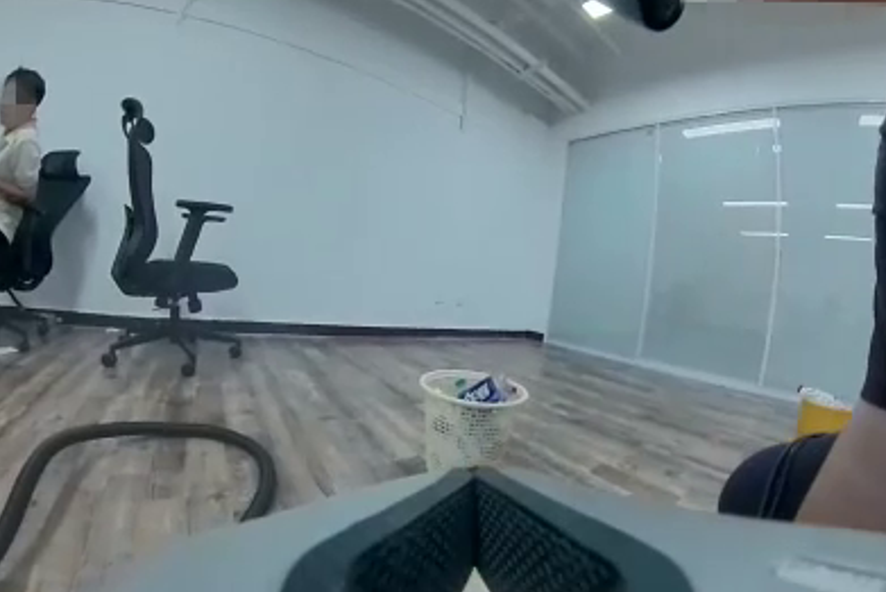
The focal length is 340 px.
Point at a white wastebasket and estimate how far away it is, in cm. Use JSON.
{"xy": [470, 409], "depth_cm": 73.3}
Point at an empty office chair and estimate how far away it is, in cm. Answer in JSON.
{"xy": [193, 277], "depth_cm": 134.4}
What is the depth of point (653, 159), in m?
3.08
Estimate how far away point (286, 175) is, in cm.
223.9
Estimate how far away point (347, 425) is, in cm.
113.7
